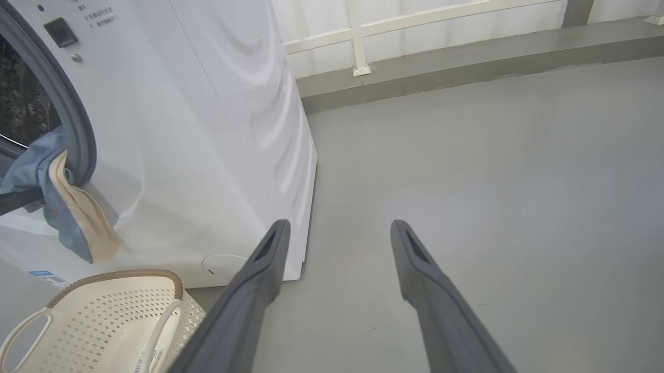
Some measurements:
> What's the range from the camera to the point at (508, 95)? Measure in inches.
Seen from the camera, the point at (508, 95) lies at a depth of 29.3in.
> Where in the image can you see the washing machine?
(207, 130)
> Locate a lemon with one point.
This photo doesn't show any lemon.
> Find the real distance, not the image one, between the point at (406, 166) and the point at (617, 210). Measure in inches.
The point at (617, 210) lies at a distance from the point at (406, 166) of about 15.1in.
> what's the gap in depth from the point at (87, 76) to the grey gasket at (78, 130)
Measure in inches.
The depth gap between the point at (87, 76) and the farther grey gasket at (78, 130) is 1.6in.
